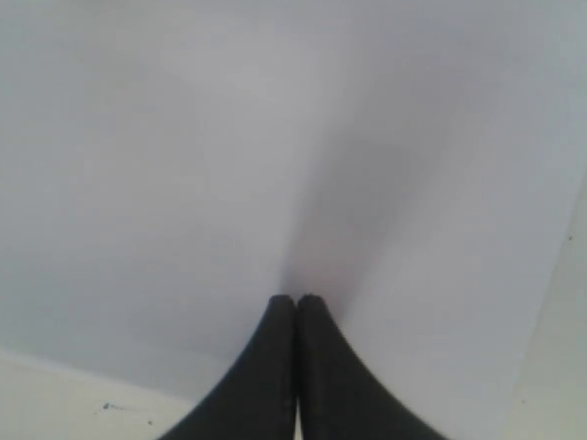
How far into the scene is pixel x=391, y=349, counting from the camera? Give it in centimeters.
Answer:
I'd estimate 13.2 cm.
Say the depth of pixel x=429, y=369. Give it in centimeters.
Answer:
About 13.3 cm from the camera.
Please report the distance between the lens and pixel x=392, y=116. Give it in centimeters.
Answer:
Roughly 12.9 cm from the viewpoint.
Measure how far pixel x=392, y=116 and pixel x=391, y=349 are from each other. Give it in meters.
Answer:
That's roughly 0.062 m.
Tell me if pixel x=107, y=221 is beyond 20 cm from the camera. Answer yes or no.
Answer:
No.
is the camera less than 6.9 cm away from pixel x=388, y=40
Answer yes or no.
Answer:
No.
